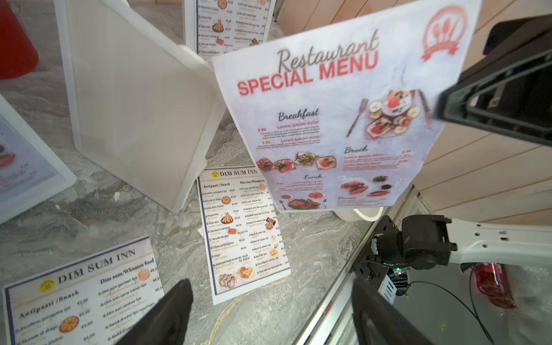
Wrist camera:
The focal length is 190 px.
To set a sponge in the opposite half of the image from the white plastic menu holder near (148, 107), should the robot put it in the right or left half? -> right
If the camera turned toward the white plastic menu holder near (148, 107) and badly overshot, from which edge of the view would the white plastic menu holder near (148, 107) leave, right or left? -> right
